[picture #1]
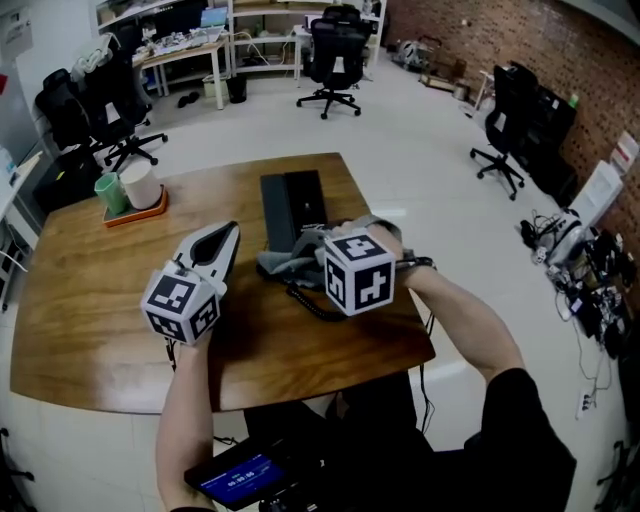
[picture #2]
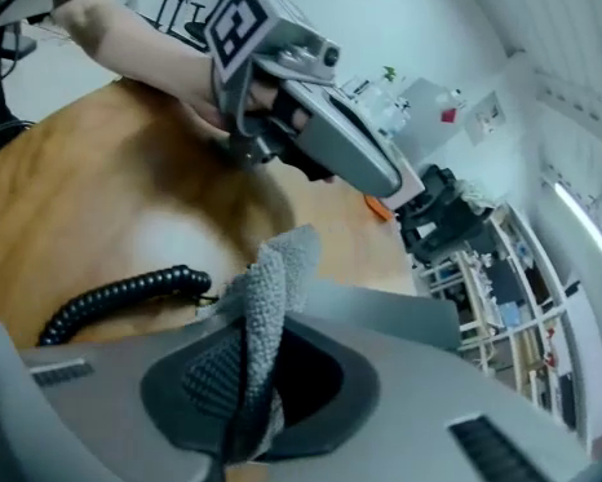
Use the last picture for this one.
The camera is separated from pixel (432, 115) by 1.655 metres.
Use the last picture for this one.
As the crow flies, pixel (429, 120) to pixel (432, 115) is 0.062 metres.
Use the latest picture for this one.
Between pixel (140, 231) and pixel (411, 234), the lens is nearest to pixel (140, 231).
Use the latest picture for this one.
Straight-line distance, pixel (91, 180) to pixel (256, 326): 0.152 metres.
